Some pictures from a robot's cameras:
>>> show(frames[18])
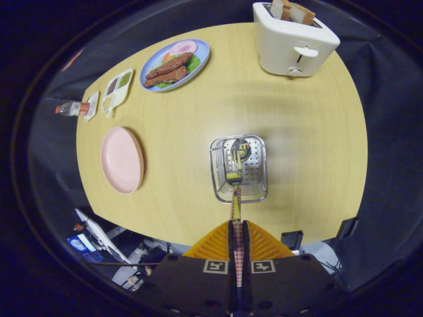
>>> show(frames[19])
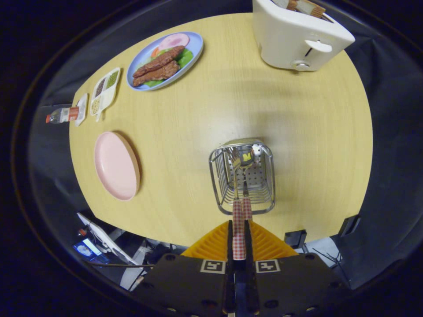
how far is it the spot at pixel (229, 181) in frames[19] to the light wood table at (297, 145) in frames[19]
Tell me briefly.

Somewhere around 156 mm.

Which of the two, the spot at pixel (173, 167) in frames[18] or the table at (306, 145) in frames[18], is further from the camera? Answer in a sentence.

The spot at pixel (173, 167) in frames[18], it's more distant.

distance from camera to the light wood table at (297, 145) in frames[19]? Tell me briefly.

Estimated at 235 mm.

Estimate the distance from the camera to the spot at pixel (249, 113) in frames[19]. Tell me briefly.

Estimated at 245 mm.

